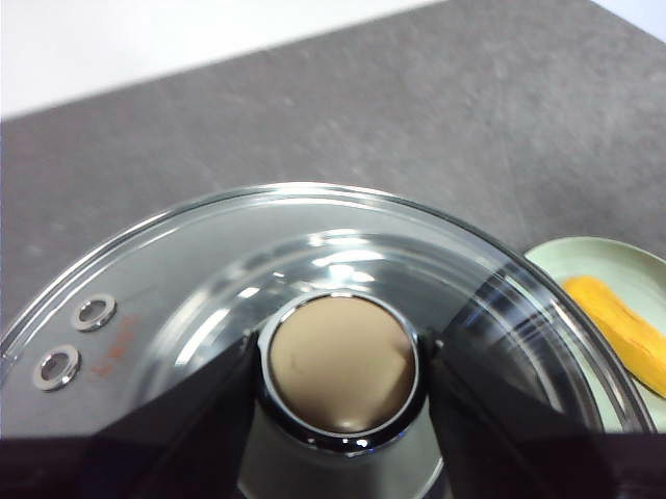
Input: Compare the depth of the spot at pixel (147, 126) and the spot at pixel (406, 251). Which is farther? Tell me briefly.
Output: The spot at pixel (147, 126).
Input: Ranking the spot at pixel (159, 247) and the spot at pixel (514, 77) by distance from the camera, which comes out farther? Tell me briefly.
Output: Probably the spot at pixel (514, 77).
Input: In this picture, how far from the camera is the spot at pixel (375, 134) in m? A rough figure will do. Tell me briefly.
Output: Depth: 0.60 m.
